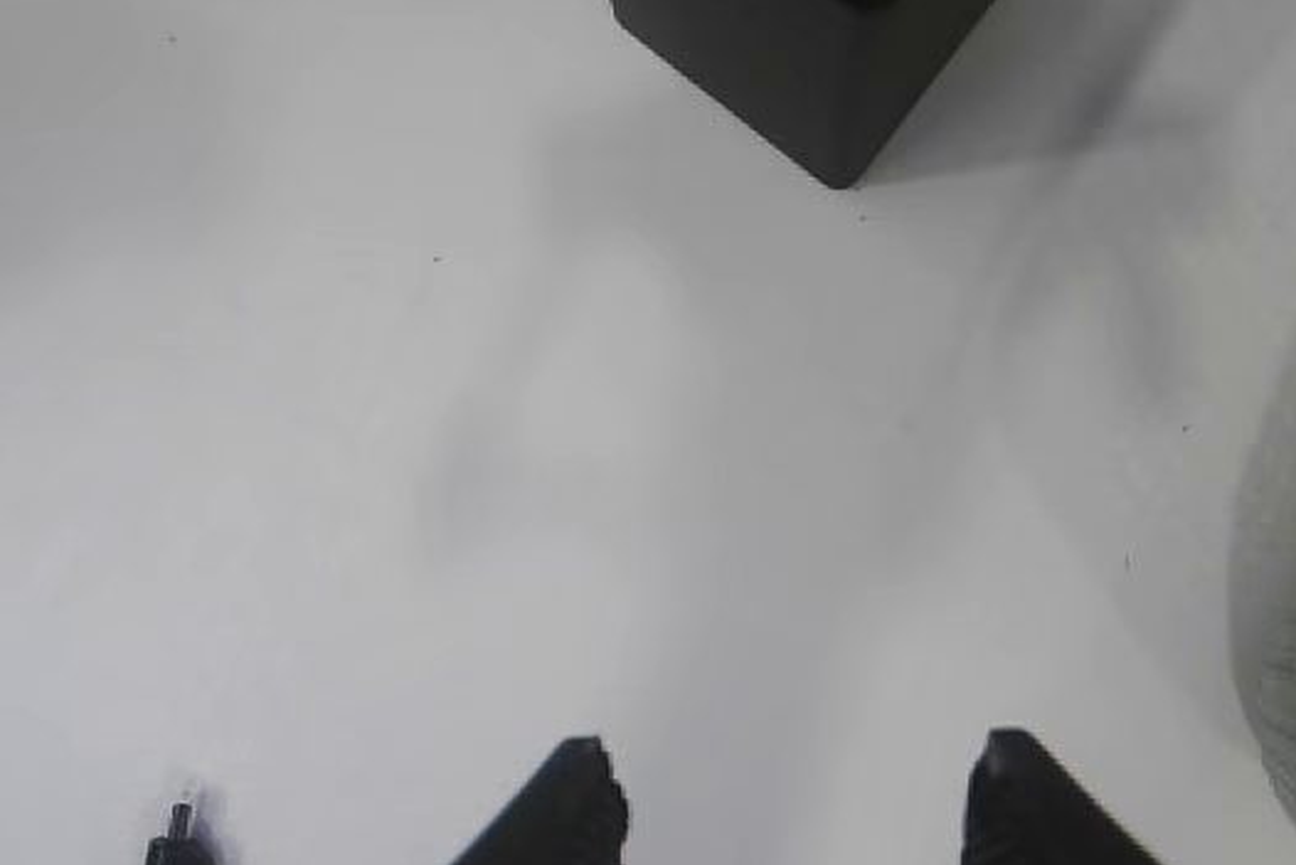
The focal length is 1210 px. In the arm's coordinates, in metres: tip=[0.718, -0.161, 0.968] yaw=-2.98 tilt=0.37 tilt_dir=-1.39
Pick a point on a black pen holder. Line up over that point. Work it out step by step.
Black pen holder: pixel (819, 57)
Going straight down, the gripper lands at: (776, 577)
Offset right in the picture ~ 0.009 m
Offset up in the picture ~ 0.104 m
Picture right, in the arm's axes = (cos(yaw), sin(yaw)) = (cos(-2.98), sin(-2.98)) = (-0.987, -0.161)
Picture up, in the arm's axes = (-sin(yaw), cos(yaw)) = (0.161, -0.987)
Move = offset right * picture right + offset up * picture up = 0.009 * (-0.987, -0.161) + 0.104 * (0.161, -0.987) = (0.008, -0.104) m
New position = tip + move = (0.718, -0.161) + (0.008, -0.104) = (0.726, -0.265) m
Length of the move = sqrt(0.008**2 + (-0.104)**2) = 0.104 m
Lined up before moving (within 0.02 m)? 0.104 >= 0.02, so no
